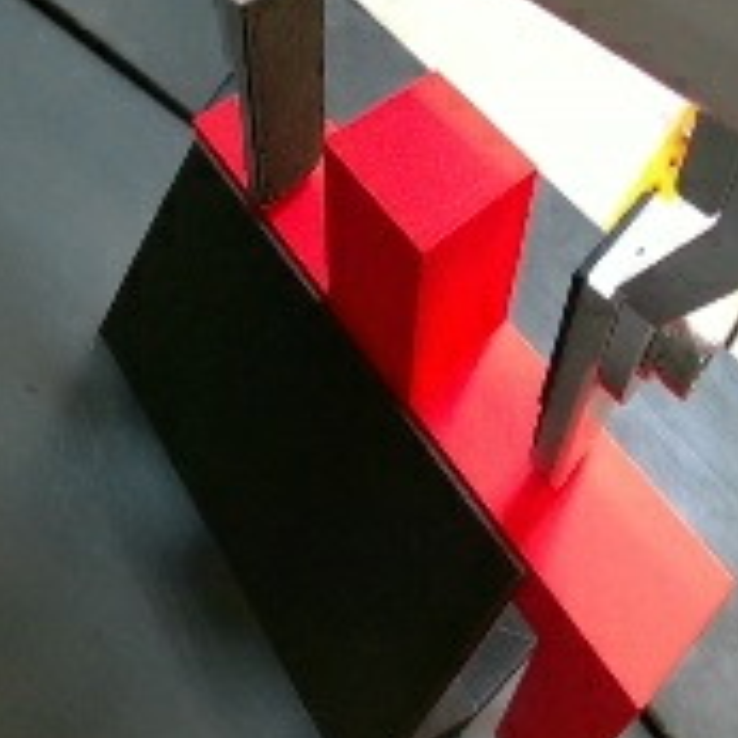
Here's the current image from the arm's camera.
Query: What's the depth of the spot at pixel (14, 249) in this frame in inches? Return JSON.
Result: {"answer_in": 7}
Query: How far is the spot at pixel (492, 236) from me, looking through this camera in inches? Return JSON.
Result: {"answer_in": 5}
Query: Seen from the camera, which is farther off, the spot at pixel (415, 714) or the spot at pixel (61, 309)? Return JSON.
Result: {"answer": "spot at pixel (61, 309)"}
